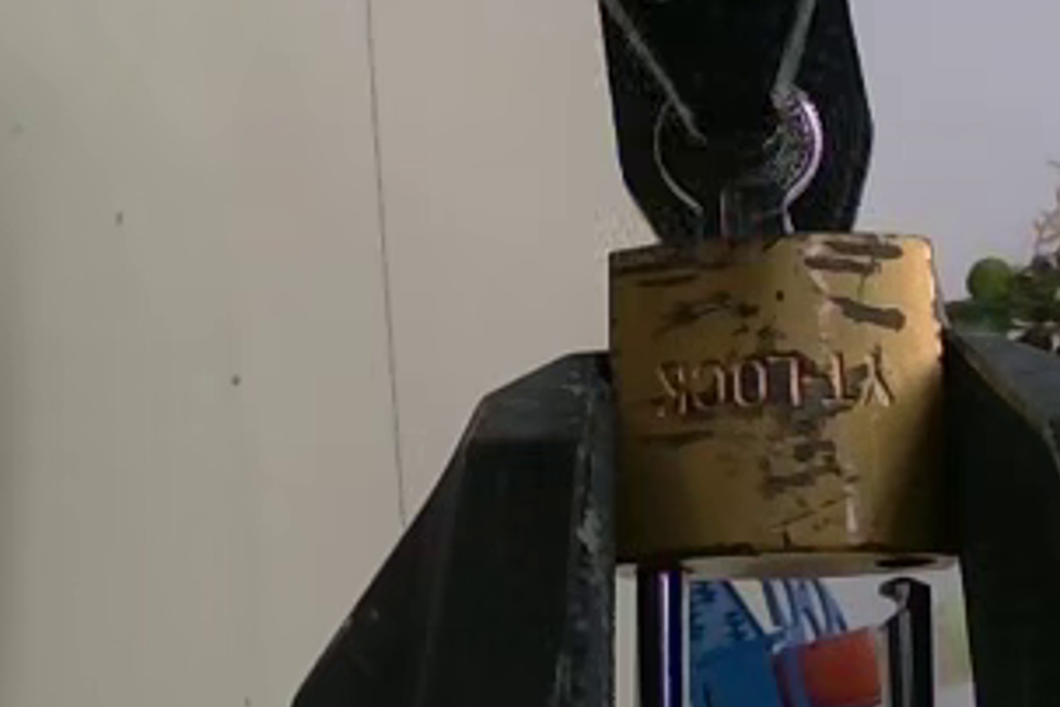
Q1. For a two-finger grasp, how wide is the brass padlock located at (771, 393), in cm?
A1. 2.2 centimeters

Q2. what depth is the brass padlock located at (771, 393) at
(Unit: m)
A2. 0.093 meters

